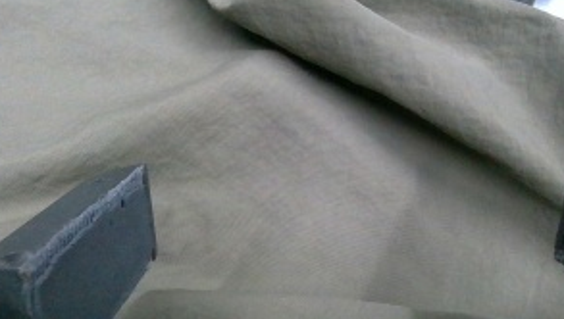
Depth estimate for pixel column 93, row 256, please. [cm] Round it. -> 7 cm.
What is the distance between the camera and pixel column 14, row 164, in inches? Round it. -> 6 in.
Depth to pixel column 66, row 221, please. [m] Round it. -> 0.07 m.
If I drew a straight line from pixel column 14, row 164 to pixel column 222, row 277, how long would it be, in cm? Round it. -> 8 cm.
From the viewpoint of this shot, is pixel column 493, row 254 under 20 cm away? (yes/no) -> Yes.
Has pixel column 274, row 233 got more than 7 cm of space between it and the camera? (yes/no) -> Yes.
